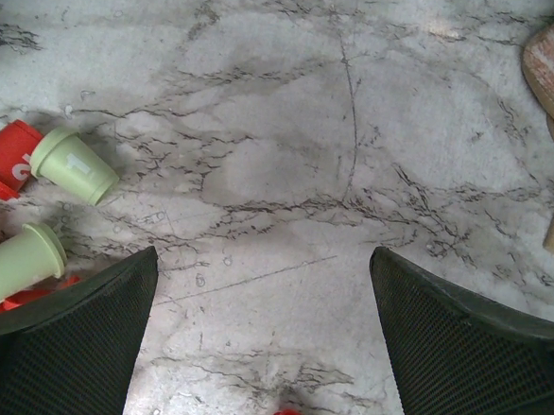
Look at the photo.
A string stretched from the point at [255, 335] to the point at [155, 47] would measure 207 millimetres.
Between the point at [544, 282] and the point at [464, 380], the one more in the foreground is the point at [464, 380].
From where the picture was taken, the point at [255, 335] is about 247 millimetres away.
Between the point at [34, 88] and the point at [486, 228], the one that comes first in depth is the point at [34, 88].
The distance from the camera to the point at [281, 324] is 250 millimetres.
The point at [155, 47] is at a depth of 254 millimetres.
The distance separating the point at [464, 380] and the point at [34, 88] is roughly 280 millimetres.
